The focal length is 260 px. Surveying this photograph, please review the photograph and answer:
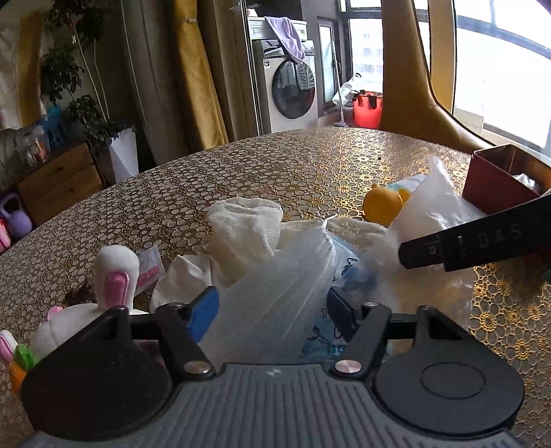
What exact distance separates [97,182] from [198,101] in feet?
2.495

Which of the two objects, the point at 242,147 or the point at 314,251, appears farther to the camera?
the point at 242,147

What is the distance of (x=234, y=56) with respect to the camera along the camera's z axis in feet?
4.066

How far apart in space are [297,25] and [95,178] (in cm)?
176.3

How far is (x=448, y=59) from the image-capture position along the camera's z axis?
2.022 ft

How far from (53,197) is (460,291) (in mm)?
1641

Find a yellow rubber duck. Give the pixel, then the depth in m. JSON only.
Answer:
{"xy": [382, 207], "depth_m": 0.241}

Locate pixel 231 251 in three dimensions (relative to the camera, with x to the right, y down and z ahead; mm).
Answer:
(-32, 17, 199)

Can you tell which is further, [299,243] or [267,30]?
[267,30]

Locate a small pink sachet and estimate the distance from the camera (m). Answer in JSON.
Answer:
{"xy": [148, 269], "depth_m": 0.225}

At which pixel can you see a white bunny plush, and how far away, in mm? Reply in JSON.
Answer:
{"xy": [114, 276], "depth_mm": 93}

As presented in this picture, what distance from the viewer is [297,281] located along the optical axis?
0.507 feet

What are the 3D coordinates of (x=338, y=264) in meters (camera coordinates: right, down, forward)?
(0.048, 0.025, 0.183)

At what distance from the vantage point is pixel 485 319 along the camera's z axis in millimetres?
147

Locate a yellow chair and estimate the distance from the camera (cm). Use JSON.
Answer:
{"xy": [413, 86], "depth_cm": 60.5}

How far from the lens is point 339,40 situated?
2.012 metres

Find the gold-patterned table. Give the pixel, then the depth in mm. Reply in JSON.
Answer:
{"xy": [310, 165], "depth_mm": 390}

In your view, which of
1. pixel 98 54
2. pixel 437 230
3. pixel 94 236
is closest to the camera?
pixel 437 230

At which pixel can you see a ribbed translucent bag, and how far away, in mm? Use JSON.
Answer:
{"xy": [276, 293], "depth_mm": 152}

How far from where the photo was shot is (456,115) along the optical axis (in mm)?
1563

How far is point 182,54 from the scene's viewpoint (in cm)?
111.8

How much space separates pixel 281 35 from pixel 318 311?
185.6cm

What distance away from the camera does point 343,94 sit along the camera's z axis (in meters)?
2.211
